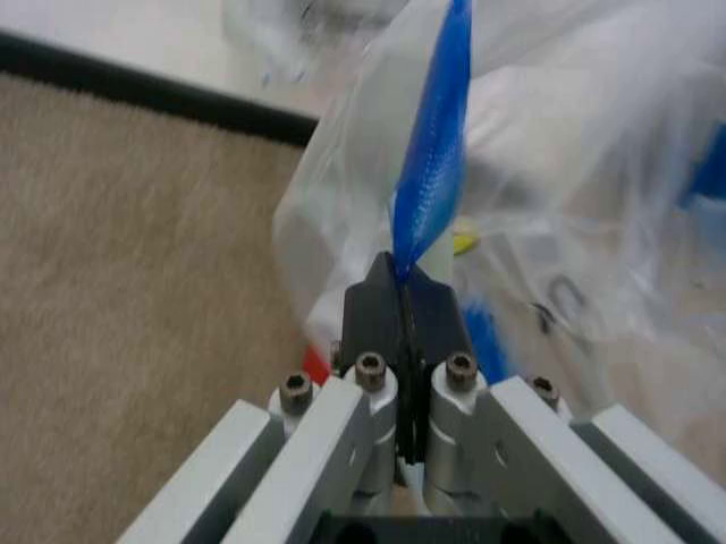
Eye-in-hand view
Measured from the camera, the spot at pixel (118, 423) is 40cm away.
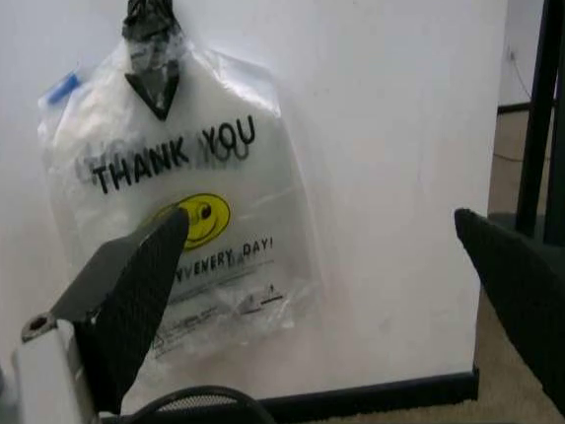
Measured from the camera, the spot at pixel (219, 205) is 49cm away.
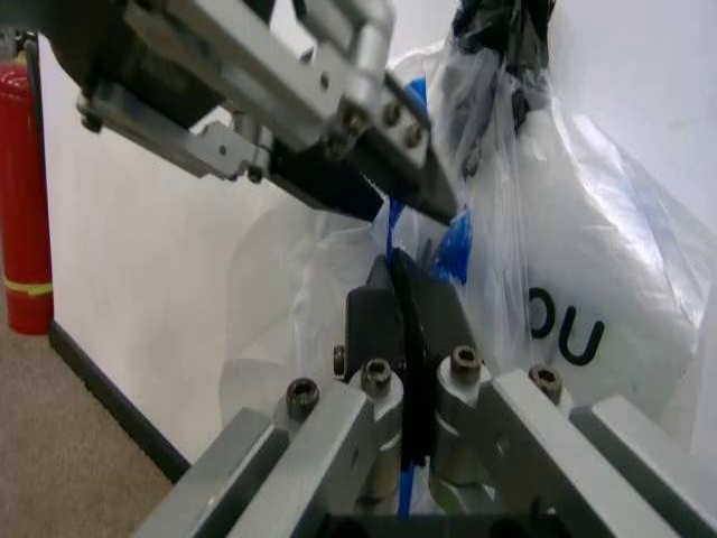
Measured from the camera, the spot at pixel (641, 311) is 24cm away.
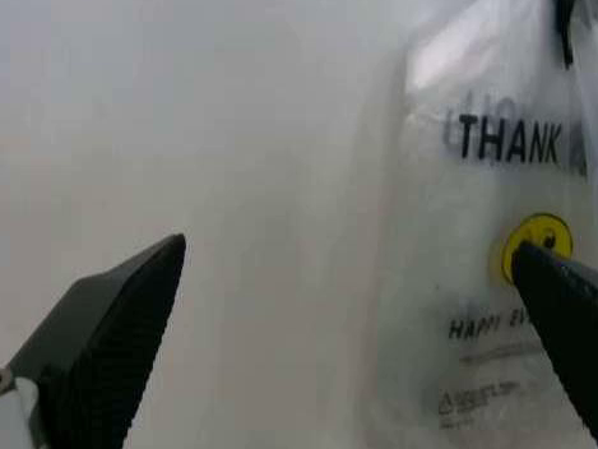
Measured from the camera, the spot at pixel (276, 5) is 42cm away.
